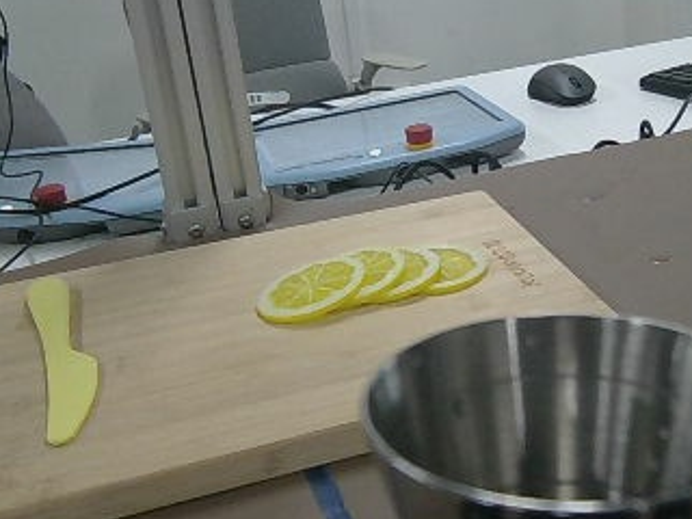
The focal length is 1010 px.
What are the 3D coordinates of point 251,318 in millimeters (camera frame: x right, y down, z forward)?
(-47, 30, 531)

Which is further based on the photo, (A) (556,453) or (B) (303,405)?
(B) (303,405)

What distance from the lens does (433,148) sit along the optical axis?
3.449 feet

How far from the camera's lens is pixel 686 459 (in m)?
0.13

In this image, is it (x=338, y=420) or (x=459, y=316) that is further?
(x=459, y=316)

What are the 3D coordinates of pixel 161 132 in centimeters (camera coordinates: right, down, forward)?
(-11.4, -7.9, 64.5)

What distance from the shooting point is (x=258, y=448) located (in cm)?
42.3

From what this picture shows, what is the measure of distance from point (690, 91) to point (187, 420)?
932 mm

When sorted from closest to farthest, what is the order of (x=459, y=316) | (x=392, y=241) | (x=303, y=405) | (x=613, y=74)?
1. (x=303, y=405)
2. (x=459, y=316)
3. (x=392, y=241)
4. (x=613, y=74)

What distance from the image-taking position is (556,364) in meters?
0.14

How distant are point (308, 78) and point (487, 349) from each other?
6.853 feet

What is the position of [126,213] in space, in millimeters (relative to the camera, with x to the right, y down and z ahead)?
(-207, -45, 997)

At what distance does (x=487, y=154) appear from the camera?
41.76 inches

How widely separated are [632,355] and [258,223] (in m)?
0.55

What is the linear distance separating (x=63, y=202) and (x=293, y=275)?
52.5 cm

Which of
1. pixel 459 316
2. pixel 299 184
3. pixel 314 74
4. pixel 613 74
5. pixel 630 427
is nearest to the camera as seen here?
pixel 630 427

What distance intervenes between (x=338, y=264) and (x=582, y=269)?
0.14 metres

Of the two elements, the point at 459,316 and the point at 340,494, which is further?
the point at 459,316

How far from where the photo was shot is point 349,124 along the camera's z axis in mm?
1170

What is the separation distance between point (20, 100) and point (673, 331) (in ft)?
4.72

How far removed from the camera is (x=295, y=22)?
2193mm

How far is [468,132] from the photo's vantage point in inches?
42.59

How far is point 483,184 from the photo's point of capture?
720 millimetres
